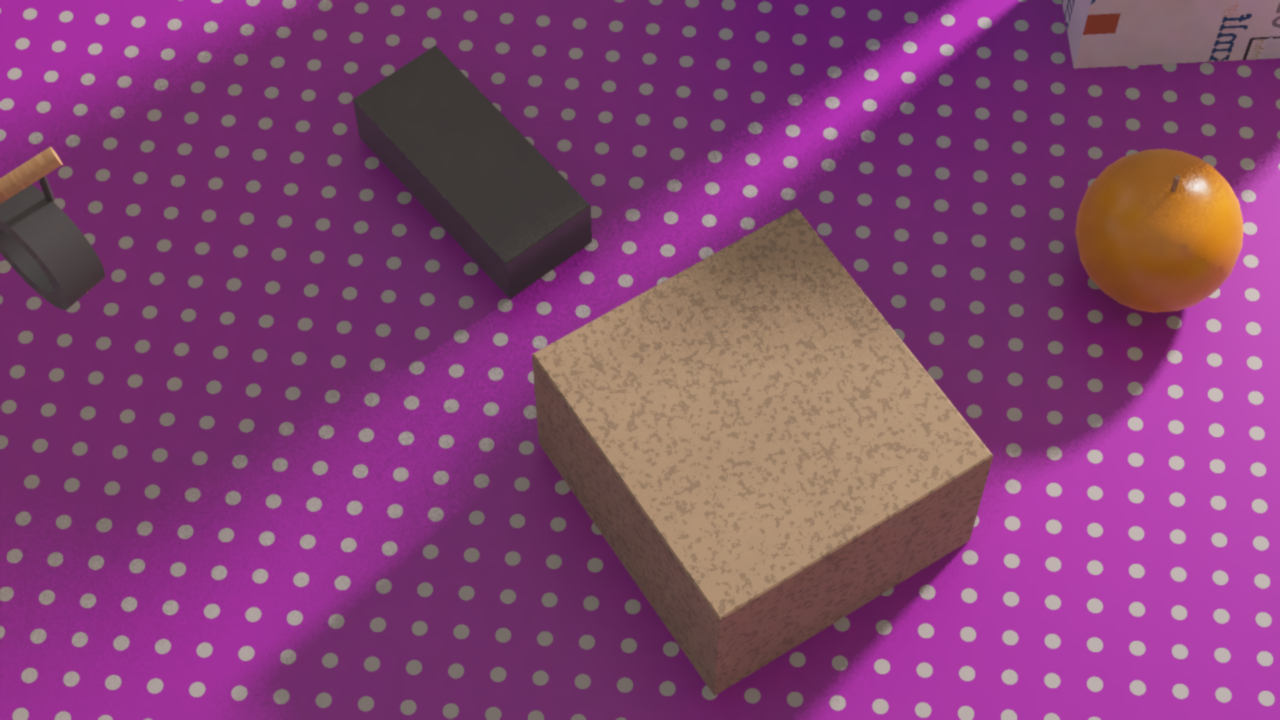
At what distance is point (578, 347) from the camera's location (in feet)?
3.41

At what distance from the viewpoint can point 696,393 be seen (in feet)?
3.38

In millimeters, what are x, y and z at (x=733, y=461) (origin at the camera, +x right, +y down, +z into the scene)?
(39, 42, 1015)

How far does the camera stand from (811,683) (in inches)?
41.66

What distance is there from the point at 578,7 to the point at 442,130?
0.12 meters

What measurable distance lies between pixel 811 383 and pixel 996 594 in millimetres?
134

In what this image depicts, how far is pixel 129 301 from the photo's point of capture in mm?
1150

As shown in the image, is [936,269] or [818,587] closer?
[818,587]

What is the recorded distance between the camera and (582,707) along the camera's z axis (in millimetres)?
1053

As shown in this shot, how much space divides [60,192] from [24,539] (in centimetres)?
18.3

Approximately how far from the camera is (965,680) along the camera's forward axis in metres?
1.06

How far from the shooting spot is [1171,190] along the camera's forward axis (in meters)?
1.10

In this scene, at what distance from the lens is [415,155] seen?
45.27 inches

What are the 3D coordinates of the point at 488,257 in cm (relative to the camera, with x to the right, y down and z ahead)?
(-7.0, -4.7, 113.8)

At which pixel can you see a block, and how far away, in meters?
(473, 171), 1.145 meters

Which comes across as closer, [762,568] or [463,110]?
[762,568]

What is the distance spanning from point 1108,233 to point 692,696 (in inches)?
10.99
